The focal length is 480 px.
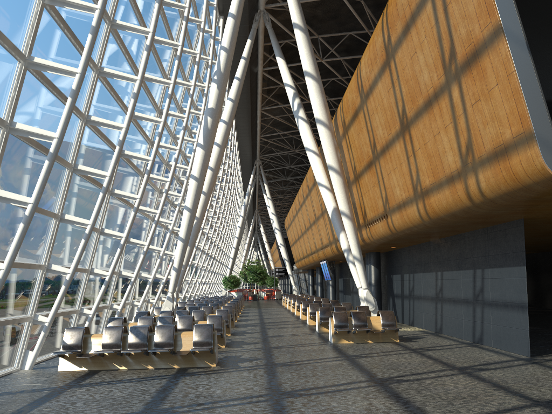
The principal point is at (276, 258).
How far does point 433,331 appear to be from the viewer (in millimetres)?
15898

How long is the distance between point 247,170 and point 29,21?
44342 mm

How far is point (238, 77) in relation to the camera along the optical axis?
21.2 meters

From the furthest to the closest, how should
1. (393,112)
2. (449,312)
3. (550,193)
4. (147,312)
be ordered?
1. (147,312)
2. (449,312)
3. (393,112)
4. (550,193)

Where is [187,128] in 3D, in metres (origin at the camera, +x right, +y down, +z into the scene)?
(-3.86, -5.71, 20.79)

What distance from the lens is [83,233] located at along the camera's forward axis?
12.0m

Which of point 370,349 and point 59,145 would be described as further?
point 370,349

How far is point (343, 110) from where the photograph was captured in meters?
15.9

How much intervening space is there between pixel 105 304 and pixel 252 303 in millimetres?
26882

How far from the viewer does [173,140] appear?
19.1m

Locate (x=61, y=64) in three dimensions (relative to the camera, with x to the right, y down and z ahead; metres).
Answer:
(-3.49, -3.15, 7.74)

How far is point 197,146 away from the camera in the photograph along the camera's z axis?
1691cm

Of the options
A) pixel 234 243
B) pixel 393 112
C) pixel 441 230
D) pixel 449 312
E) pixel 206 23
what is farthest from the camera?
pixel 234 243

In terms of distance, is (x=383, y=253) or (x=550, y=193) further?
(x=383, y=253)

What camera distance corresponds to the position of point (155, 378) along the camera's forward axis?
8.85 m

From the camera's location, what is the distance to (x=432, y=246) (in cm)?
1583

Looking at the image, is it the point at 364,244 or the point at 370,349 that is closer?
the point at 370,349

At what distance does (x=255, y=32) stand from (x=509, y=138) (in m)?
17.6

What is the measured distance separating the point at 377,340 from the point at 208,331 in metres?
5.46

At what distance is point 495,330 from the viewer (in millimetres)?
11765

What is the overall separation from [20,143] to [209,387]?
17.4 feet

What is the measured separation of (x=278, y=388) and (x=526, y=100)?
572 centimetres

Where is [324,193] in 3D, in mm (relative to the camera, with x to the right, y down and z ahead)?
(2044, -2738, 19912)
